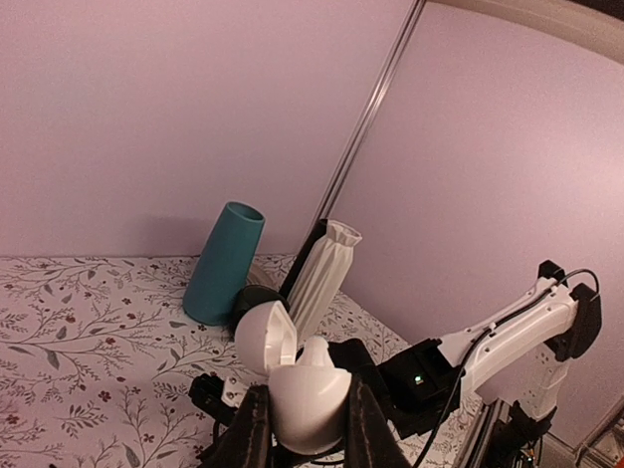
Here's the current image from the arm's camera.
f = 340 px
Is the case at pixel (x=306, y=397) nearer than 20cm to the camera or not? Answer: yes
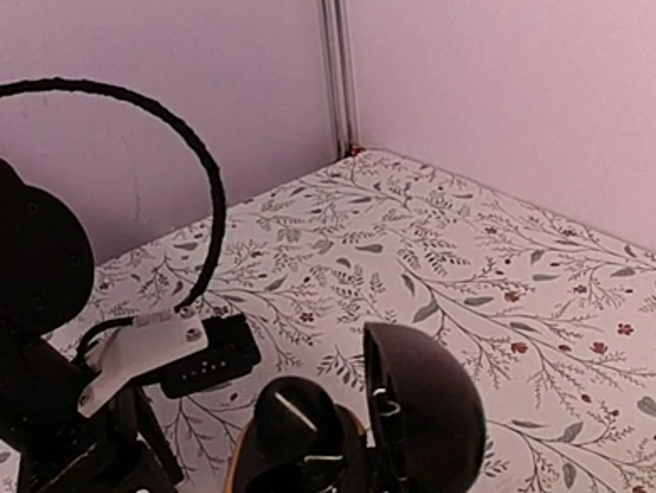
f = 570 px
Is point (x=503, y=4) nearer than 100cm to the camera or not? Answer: yes
